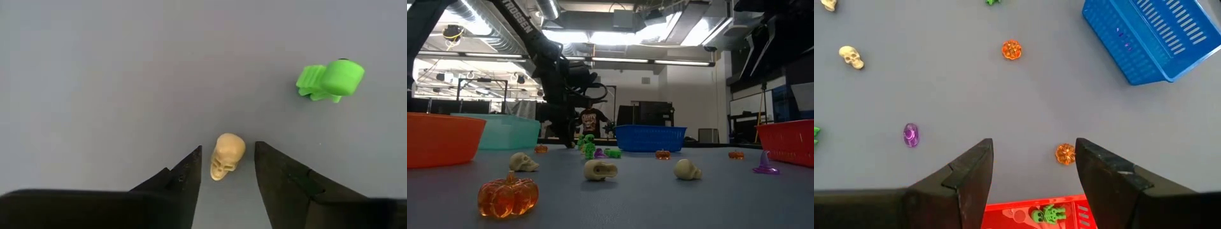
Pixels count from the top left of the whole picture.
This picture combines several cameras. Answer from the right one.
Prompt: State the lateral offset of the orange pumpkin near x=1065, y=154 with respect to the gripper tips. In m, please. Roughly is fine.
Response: 0.04 m to the right

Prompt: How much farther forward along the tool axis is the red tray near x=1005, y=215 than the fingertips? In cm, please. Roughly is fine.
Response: roughly 6 cm

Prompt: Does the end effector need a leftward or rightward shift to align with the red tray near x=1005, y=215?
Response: left

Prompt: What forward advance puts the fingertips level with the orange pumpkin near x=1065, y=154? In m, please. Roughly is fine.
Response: roughly 0.11 m

